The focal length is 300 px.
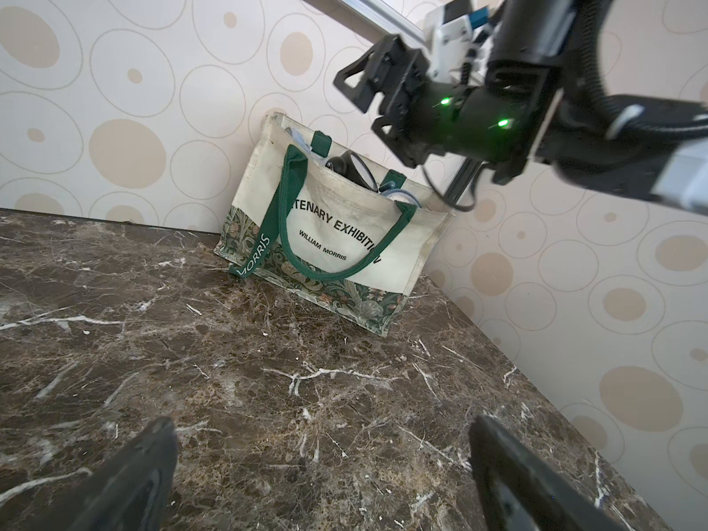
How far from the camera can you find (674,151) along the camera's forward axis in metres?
0.207

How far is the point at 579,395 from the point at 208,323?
2.397ft

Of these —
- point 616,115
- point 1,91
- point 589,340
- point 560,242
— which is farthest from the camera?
point 560,242

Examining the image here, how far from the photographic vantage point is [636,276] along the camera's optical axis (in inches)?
24.01

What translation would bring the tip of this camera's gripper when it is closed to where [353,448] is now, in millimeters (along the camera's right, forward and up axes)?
(8, 253, -150)

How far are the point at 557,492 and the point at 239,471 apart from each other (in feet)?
0.954

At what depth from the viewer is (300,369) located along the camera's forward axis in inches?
15.78

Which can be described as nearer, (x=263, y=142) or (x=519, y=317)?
(x=263, y=142)

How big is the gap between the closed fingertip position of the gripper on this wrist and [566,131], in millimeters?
249

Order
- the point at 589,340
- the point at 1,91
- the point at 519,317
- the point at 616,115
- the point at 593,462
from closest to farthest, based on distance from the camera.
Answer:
the point at 616,115, the point at 1,91, the point at 593,462, the point at 589,340, the point at 519,317

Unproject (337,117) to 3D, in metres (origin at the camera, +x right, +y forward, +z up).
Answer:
(-0.037, 0.594, 0.277)

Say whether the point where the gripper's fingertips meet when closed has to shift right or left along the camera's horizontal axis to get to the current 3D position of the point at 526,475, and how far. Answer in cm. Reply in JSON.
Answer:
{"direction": "right", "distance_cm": 5.1}

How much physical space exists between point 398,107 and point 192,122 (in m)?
0.363

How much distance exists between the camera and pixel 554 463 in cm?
49.4

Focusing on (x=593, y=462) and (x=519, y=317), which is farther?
(x=519, y=317)

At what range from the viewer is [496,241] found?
805mm

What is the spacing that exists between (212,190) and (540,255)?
2.385ft

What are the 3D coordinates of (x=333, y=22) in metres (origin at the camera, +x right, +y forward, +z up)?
(-0.037, 0.493, 0.380)

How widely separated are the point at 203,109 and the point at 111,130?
139 mm

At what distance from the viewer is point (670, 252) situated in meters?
0.581

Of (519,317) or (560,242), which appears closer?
(560,242)

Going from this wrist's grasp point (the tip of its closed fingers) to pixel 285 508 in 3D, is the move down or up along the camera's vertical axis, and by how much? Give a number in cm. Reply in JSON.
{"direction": "down", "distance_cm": 16.1}

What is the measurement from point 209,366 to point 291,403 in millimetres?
108

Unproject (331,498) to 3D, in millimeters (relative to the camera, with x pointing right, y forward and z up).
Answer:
(-25, 296, -219)

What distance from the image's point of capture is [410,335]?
23.17 inches

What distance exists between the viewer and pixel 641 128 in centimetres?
20.9

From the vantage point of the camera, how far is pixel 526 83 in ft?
0.806
